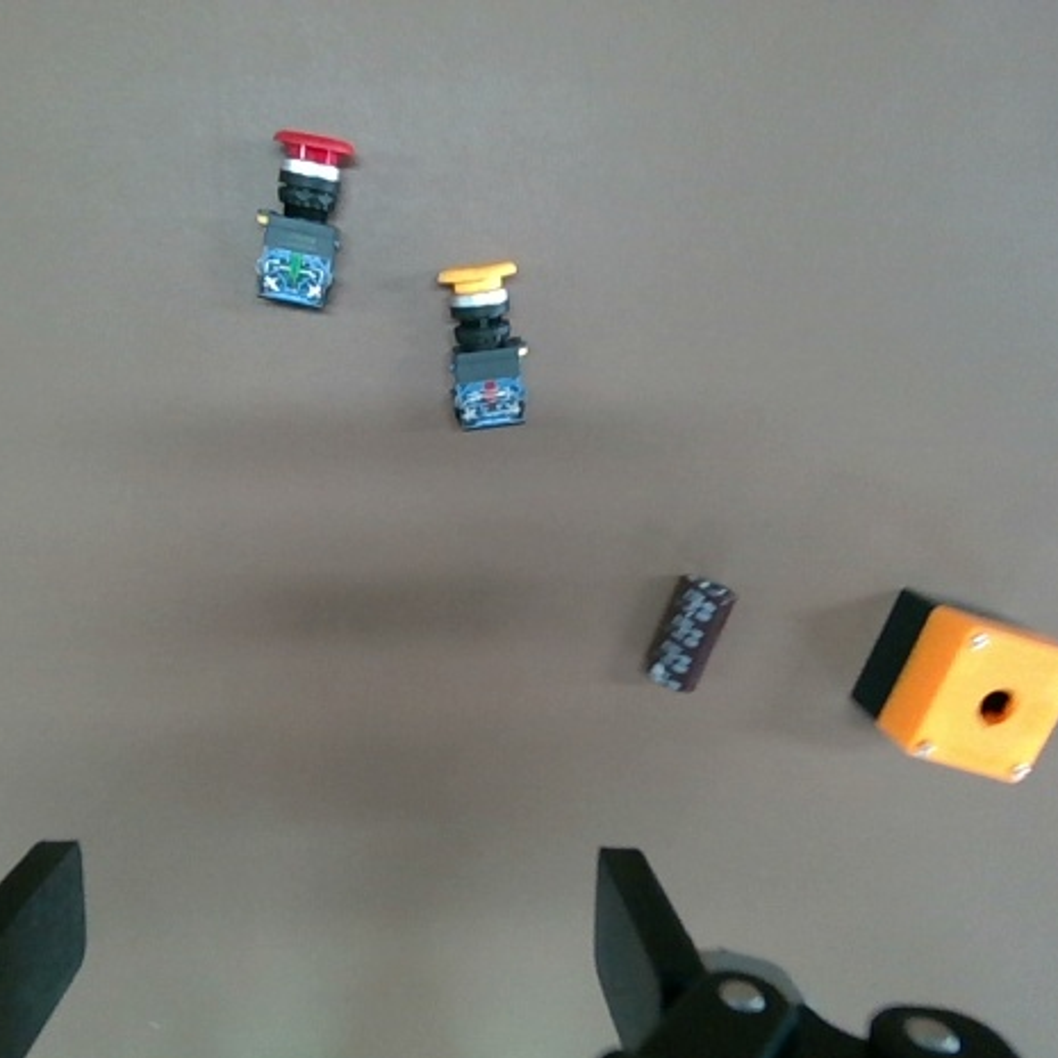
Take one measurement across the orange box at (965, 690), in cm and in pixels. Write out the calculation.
True size ≈ 8.4 cm
Edge pixels: (937, 763), (994, 619)
Size in the image = √((994 - 937)² + (763 - 619)²) = 155 px
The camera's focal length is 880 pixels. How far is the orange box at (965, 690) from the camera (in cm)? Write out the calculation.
Distance from the camera = focal length × true size / size in the image = 880 × 8.4 / 155 = 47.7 cm
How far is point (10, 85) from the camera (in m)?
0.418
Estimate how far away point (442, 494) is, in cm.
48.7
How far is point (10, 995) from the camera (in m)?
0.123
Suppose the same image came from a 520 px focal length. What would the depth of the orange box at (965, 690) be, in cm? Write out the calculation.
Distance from the camera = focal length × true size / size in the image = 520 × 8.4 / 155 = 28.2 cm
